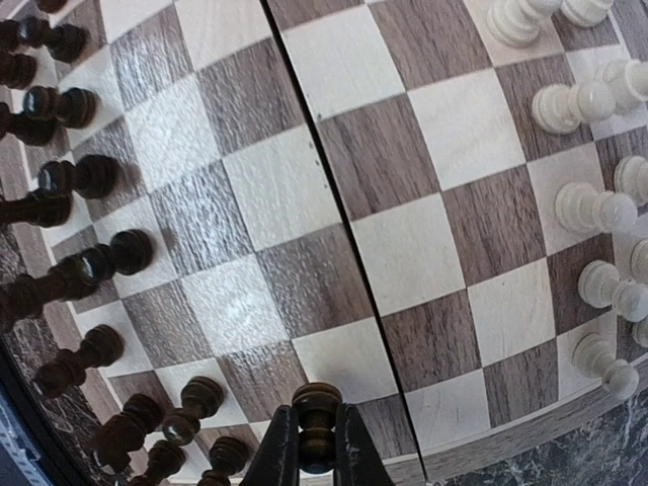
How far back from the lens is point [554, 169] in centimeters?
Roughly 8.9 cm from the viewpoint.
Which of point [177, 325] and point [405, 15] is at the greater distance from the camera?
Point [177, 325] is farther.
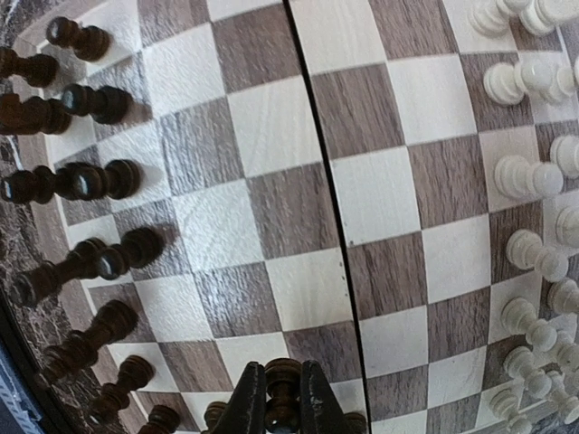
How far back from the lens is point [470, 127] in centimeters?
Roughly 9.5 cm from the viewpoint.
